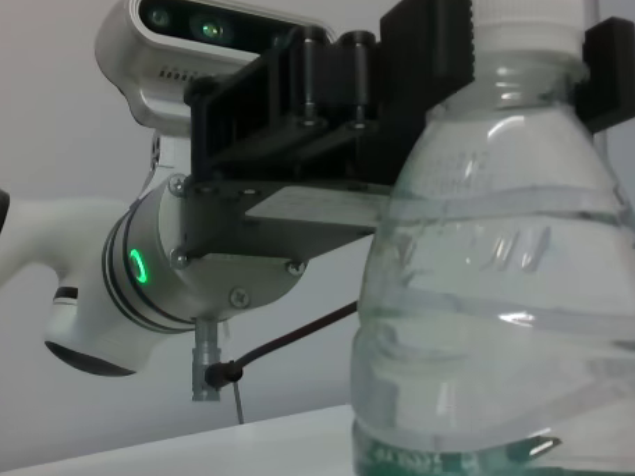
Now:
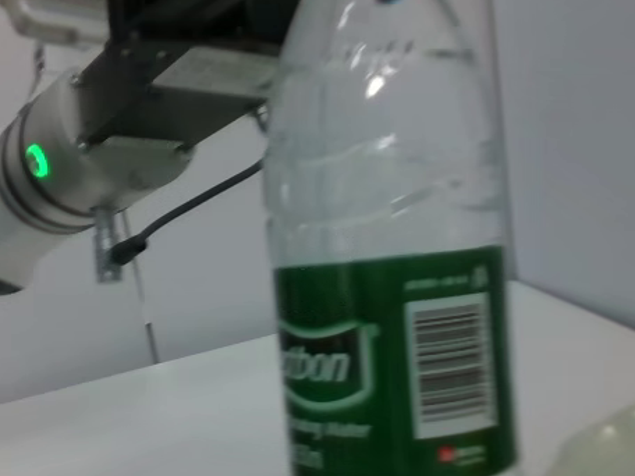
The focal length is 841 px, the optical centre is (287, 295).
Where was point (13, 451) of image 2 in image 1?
out of view
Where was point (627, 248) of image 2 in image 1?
out of view
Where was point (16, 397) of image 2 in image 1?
[102, 451]
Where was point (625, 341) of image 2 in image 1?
out of view
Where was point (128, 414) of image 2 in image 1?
out of view
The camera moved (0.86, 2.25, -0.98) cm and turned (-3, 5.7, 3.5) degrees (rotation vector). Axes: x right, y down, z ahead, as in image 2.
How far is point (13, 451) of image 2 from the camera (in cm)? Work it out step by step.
Match in image 1: out of view, so can't triangulate
Estimated depth ≈ 64.8 cm
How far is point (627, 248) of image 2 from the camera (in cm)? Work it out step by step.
Match in image 1: out of view, so can't triangulate
Estimated depth ≈ 68.7 cm
